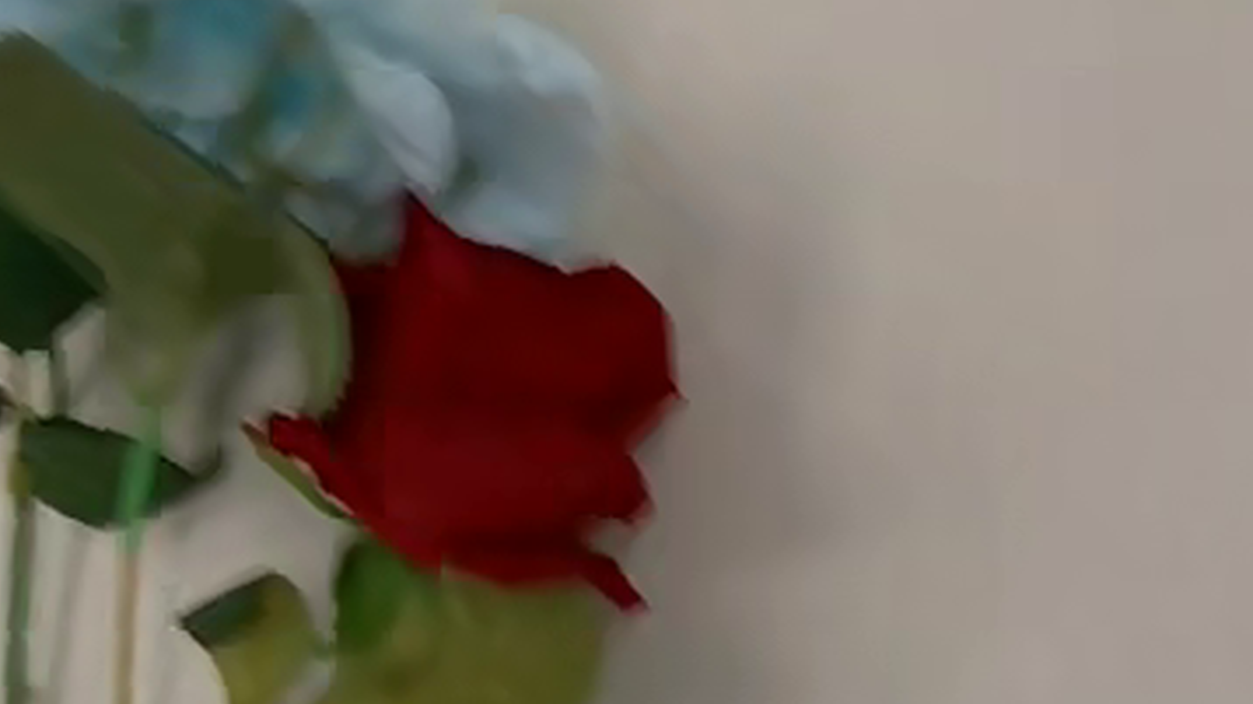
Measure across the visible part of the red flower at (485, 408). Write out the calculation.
Actual span ≈ 5.9 cm
Edge pixels: (436, 564), (532, 260)
Span in the image = √((532 - 436)² + (564 - 260)²) = 319 px
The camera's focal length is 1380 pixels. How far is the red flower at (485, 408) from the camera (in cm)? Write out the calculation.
Distance from the camera = focal length · actual span / span in the image = 1380 · 5.9 / 319 = 25.5 cm
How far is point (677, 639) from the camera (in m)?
0.29
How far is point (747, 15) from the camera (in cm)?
29.6
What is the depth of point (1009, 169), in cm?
27.0
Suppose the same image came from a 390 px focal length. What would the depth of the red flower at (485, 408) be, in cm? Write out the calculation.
Distance from the camera = focal length · actual span / span in the image = 390 · 5.9 / 319 = 7.2 cm
